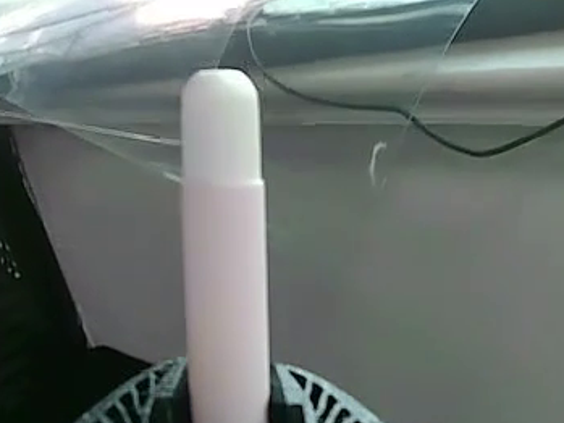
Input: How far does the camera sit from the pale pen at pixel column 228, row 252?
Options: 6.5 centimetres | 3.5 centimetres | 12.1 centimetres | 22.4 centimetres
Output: 12.1 centimetres
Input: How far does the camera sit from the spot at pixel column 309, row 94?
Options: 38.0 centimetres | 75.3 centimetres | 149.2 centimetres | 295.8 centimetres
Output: 38.0 centimetres
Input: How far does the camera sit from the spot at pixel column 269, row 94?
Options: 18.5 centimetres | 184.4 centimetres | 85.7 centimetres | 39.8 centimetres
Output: 39.8 centimetres
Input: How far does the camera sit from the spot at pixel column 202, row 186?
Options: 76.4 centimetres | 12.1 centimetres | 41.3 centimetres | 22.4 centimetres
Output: 12.1 centimetres
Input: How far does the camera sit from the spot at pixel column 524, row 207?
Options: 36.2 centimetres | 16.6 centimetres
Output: 36.2 centimetres
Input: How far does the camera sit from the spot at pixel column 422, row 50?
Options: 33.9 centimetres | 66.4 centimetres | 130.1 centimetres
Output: 33.9 centimetres
